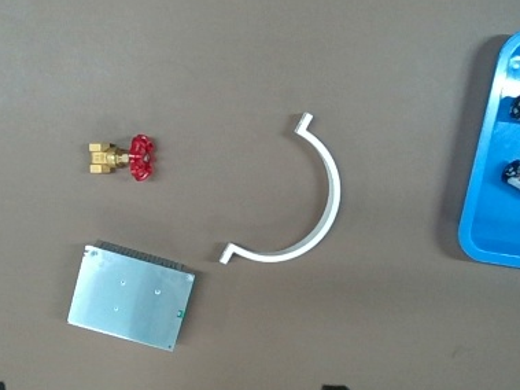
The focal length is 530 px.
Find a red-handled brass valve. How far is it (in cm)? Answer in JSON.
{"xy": [107, 158], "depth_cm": 60.7}
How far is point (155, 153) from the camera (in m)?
0.630
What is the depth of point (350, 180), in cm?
63.1
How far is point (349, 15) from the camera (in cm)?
60.0
